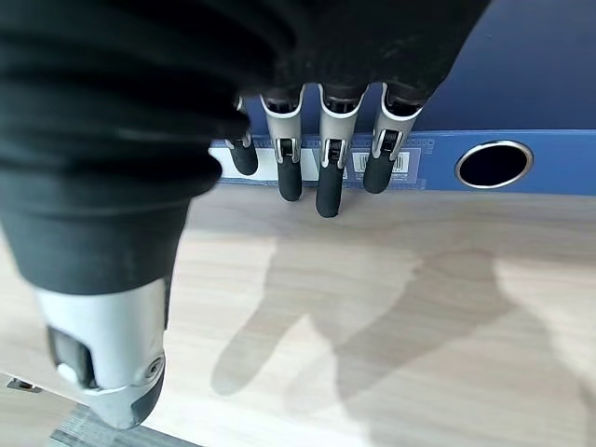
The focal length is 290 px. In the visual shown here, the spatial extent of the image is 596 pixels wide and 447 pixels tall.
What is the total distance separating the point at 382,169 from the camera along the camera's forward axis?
0.143 m

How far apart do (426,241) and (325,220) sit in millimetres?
54

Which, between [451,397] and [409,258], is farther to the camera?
[409,258]

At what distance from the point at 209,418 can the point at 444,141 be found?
0.168m

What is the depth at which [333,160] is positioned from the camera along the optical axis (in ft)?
0.468

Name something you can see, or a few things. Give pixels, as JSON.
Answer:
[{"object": "spine label", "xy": [317, 160]}]

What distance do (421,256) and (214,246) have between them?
115 millimetres

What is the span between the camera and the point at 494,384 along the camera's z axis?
0.364ft

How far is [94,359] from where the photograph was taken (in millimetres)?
68

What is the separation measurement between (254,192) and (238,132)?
0.424 ft

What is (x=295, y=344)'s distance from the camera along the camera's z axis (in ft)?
0.449

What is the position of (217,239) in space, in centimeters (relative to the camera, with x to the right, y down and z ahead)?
(-4.1, 0.2, 18.2)

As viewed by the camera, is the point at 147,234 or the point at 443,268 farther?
the point at 443,268

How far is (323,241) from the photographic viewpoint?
164 mm

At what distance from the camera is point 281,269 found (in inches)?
6.29

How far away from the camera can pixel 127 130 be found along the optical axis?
46 millimetres

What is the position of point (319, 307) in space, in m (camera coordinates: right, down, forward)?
(0.018, 0.034, 0.143)

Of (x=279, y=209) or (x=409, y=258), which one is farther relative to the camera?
(x=279, y=209)
